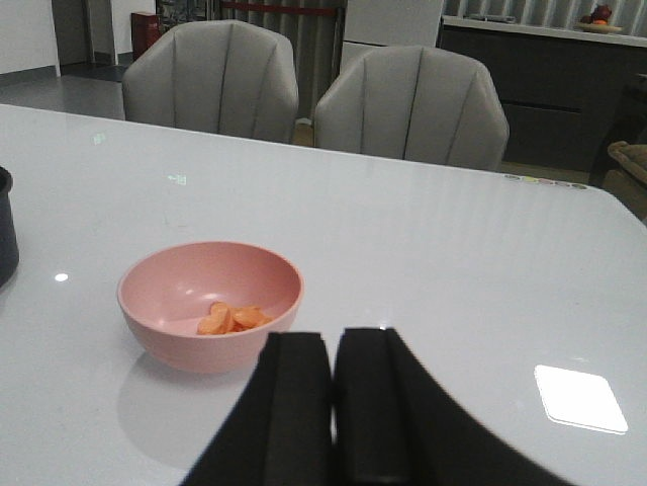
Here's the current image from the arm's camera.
So how far away from us is pixel (527, 400) in this picture? (in m) Leave out the unit. 0.379
How far is pixel (132, 168) from me, looking through this camera? (in m) Leave out the unit. 0.739
Pixel (530, 233) — depth? (in m) Leave out the unit. 0.664
Camera distance of pixel (455, 73)? (in m) Leave out the unit. 1.259
Can you tell me whether pixel (456, 112) or pixel (379, 264) is closer to the camera? pixel (379, 264)
Say how far pixel (308, 242) is from pixel (132, 168). (in m) Leave out the unit. 0.325
what is distance of pixel (308, 242) to the camera
(in m) Leave out the unit. 0.580
If you measured straight from pixel (455, 73) to pixel (530, 233) with a ruler, what would you get? (in m) Leave out the unit. 0.720
